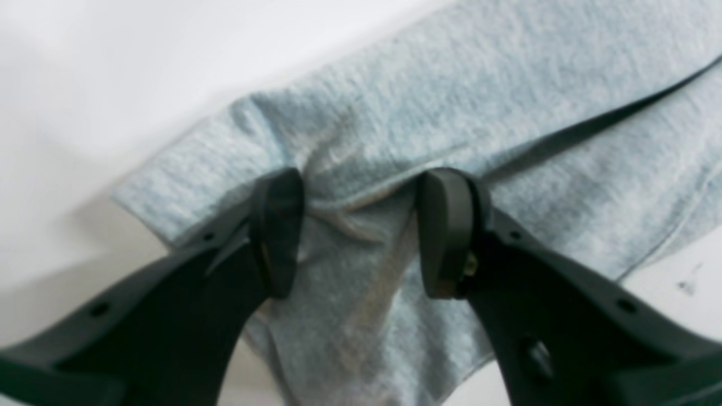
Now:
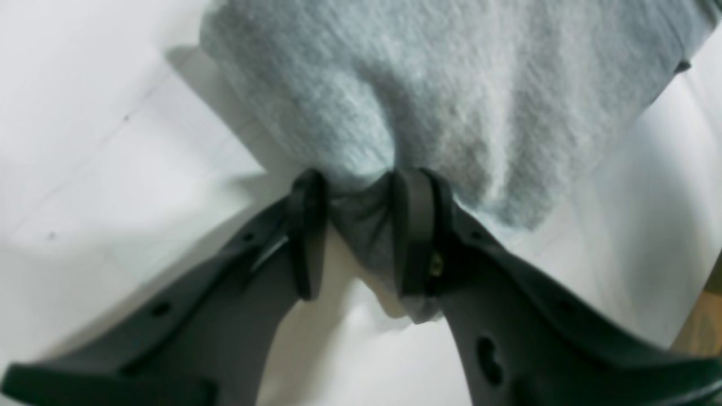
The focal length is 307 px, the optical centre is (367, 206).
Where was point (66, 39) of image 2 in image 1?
out of view
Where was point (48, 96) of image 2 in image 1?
out of view
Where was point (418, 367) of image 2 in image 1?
out of view
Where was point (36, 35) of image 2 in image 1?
out of view
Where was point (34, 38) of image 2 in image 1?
out of view
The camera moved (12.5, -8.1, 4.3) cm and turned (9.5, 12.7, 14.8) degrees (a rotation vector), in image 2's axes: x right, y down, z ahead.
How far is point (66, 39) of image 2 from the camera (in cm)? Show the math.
In image 1: out of view, so can't triangulate
Depth by eye ≈ 8.9 cm
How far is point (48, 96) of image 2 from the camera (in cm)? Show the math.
In image 1: out of view, so can't triangulate
Depth by eye ≈ 8.9 cm
